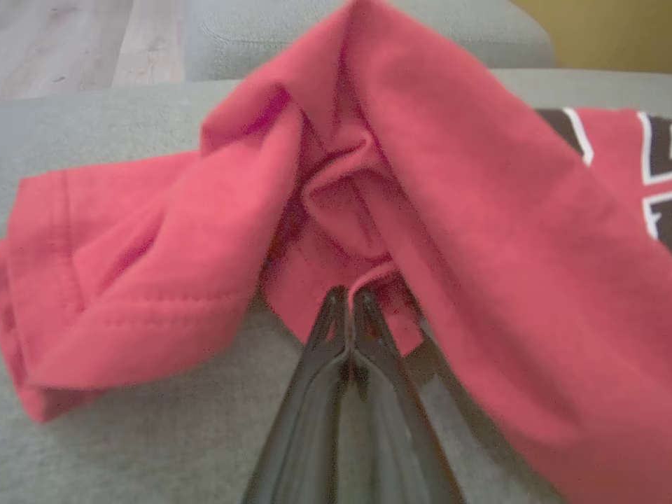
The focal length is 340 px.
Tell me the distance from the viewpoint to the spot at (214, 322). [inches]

3.1 in

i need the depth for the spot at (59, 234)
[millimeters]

120 mm

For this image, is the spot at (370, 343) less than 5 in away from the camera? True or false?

true

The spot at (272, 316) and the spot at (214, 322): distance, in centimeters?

3.9 cm

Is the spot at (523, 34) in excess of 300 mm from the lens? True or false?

true

